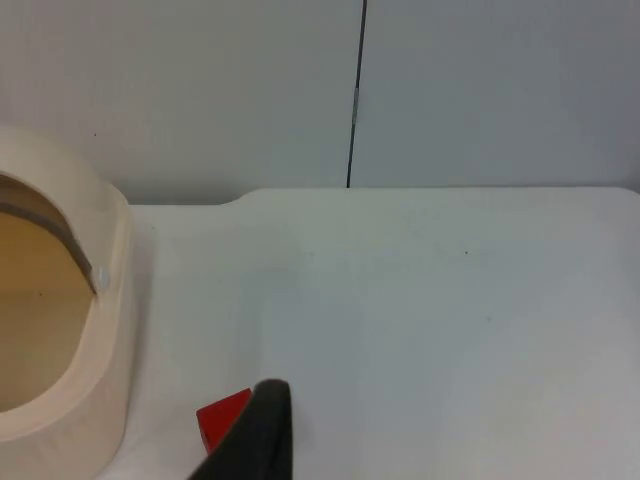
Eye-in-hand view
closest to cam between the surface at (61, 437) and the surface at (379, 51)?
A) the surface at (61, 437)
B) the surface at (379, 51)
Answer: A
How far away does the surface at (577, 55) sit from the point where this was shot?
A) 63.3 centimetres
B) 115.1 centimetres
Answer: A
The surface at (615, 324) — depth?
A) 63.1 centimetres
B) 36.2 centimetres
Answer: A
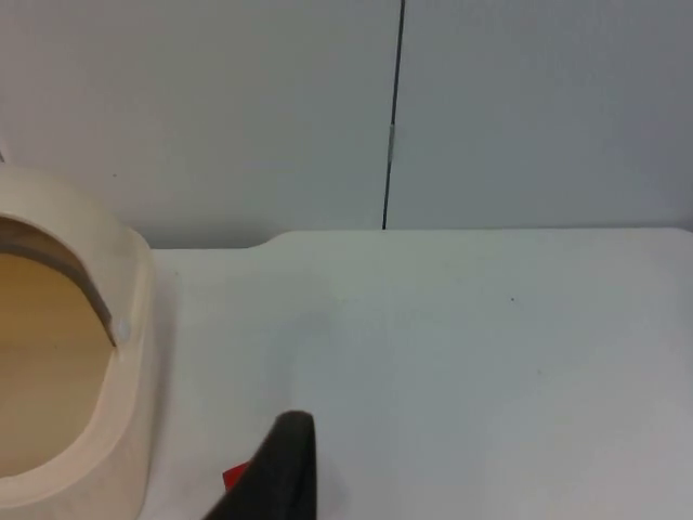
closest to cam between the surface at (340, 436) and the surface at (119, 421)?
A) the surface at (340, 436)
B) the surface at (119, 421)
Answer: B
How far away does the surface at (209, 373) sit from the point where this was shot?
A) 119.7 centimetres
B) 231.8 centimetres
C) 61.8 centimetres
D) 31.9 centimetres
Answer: C
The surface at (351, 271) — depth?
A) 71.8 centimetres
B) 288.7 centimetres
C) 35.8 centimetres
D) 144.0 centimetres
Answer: A
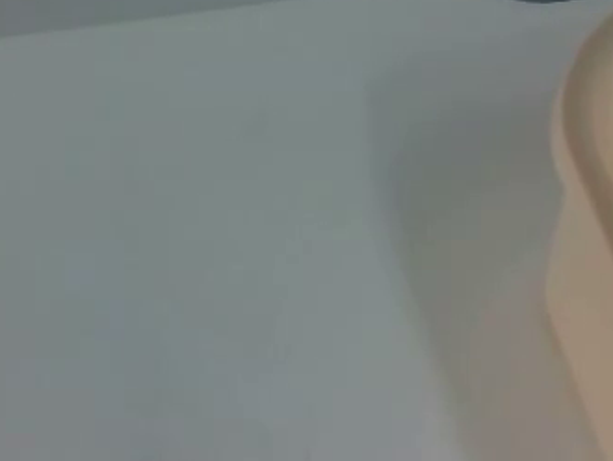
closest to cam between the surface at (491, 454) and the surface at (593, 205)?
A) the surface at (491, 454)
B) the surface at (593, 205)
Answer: B
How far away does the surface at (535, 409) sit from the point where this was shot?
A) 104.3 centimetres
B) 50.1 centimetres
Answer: B
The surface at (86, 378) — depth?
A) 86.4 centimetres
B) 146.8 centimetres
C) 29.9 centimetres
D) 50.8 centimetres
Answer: D
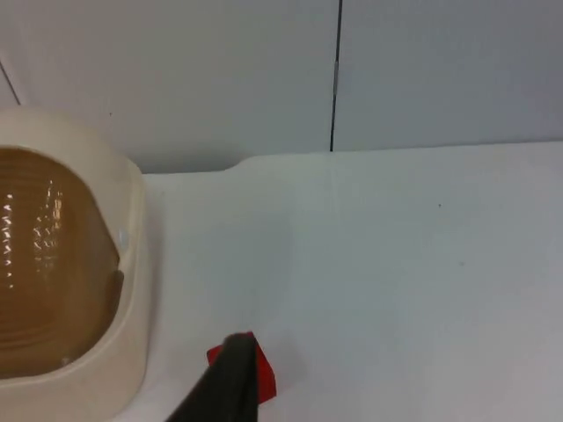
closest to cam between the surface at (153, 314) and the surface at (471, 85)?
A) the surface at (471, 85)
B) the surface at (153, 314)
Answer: B
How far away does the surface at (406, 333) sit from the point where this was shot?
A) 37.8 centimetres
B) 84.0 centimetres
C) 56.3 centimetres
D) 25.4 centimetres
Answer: C
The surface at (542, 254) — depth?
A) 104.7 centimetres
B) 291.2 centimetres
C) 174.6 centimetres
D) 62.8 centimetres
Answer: D
